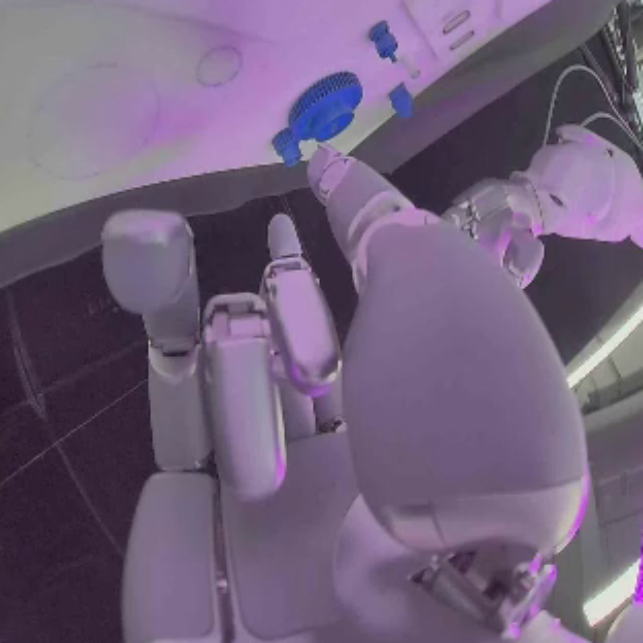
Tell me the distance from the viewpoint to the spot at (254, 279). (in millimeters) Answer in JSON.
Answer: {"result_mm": 814}
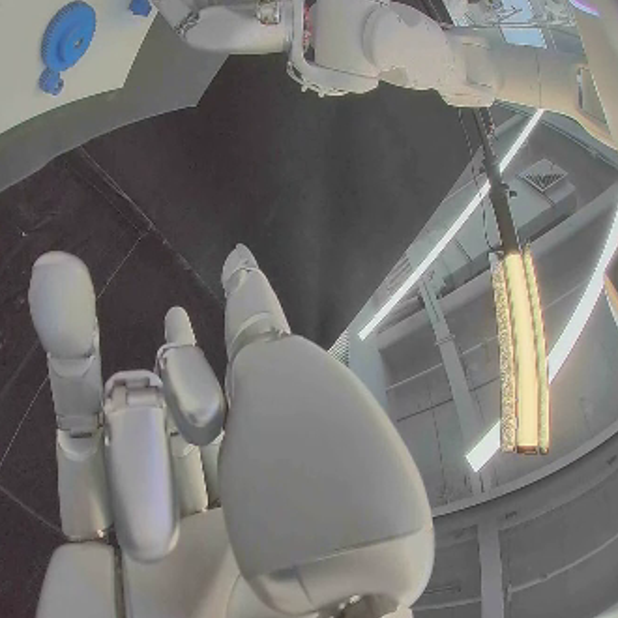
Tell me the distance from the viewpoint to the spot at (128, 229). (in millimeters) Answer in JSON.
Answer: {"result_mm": 711}
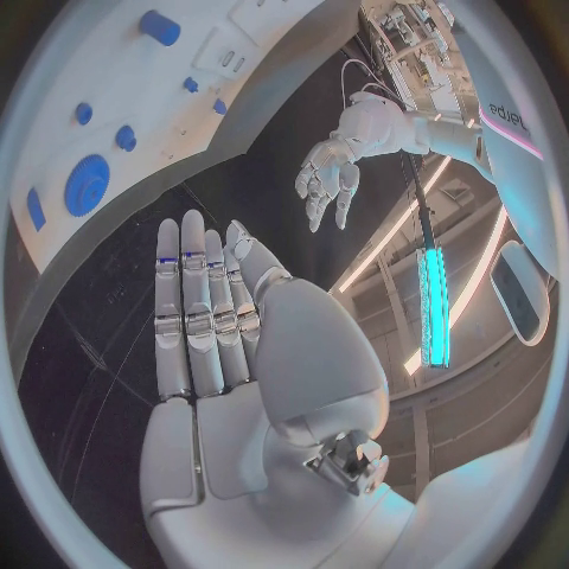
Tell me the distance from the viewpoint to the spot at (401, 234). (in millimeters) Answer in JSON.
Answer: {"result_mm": 2768}
